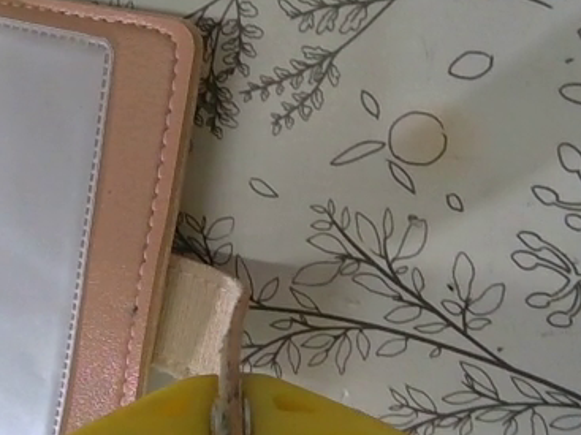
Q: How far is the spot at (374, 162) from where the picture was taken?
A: 10.5 centimetres, roughly.
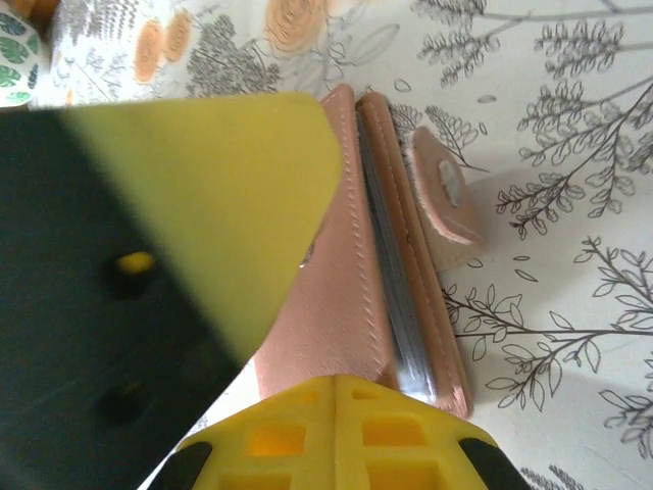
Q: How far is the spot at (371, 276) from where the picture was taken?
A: 9.3 centimetres, roughly.
